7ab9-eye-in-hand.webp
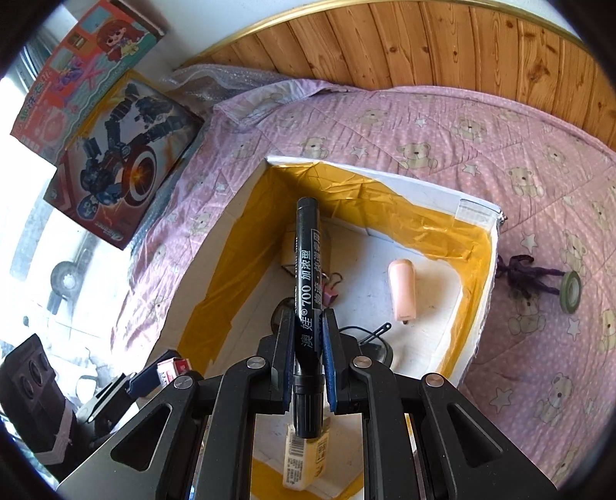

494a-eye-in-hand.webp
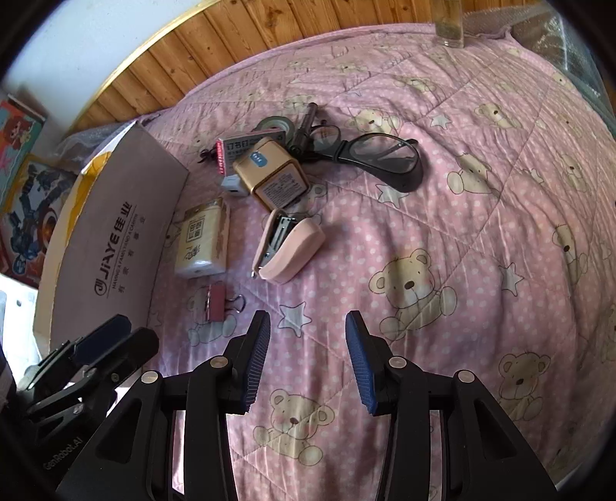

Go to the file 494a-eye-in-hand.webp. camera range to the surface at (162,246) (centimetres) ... 26.4
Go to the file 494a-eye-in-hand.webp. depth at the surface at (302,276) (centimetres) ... 18.7
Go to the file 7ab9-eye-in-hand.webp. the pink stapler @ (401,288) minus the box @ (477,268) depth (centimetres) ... 4.0
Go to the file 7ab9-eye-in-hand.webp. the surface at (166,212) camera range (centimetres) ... 47.9
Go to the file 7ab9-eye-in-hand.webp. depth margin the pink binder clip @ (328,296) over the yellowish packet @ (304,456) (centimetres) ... 10.4
